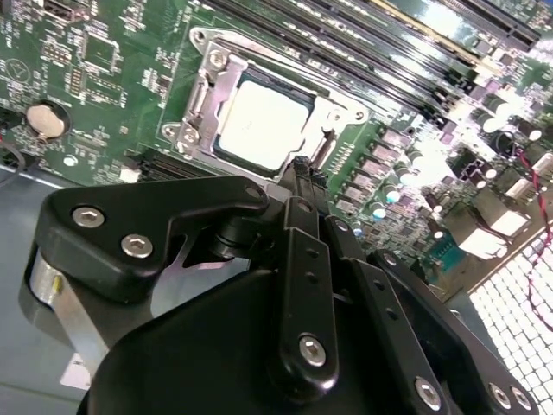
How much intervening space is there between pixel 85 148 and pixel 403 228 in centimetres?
21.3

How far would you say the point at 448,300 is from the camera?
0.23 meters

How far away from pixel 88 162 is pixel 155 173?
0.145 feet

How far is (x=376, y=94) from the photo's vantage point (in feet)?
0.60

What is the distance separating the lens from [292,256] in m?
0.09

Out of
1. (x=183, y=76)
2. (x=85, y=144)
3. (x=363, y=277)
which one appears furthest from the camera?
(x=85, y=144)

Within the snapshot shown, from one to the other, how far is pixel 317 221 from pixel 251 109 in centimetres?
9.2

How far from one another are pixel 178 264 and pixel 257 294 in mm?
28

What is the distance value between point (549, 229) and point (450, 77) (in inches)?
3.95

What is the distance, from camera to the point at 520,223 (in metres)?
0.20

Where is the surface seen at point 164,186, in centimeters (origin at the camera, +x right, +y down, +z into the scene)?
(-3.0, -0.5, 9.3)

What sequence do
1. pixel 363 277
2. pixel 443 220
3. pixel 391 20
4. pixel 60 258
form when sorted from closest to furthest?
pixel 60 258 < pixel 363 277 < pixel 391 20 < pixel 443 220

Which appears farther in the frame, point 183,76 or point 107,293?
point 183,76

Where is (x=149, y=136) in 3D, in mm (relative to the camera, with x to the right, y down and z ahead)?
(-75, -41, 203)

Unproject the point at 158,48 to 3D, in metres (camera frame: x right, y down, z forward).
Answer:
(-0.060, -0.081, 0.175)

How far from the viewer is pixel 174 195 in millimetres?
91

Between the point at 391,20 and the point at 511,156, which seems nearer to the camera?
the point at 391,20

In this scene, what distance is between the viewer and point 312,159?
204 millimetres

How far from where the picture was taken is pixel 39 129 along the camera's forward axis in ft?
0.64

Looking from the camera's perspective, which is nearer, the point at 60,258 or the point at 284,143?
the point at 60,258

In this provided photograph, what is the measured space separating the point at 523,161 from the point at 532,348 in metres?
0.10

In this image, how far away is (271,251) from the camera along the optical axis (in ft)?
0.35

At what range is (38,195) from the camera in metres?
0.21
